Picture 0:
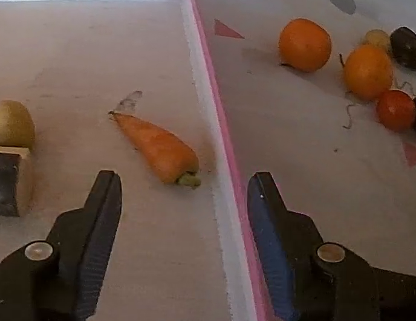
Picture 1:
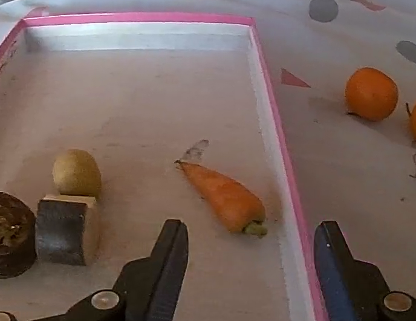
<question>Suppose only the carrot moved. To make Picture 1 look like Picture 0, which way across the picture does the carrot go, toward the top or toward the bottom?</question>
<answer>toward the top</answer>
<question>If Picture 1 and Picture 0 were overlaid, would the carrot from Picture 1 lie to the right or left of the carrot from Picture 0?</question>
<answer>right</answer>
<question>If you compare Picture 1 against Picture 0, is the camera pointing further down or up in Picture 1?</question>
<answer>up</answer>
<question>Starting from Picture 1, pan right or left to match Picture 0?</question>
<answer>right</answer>
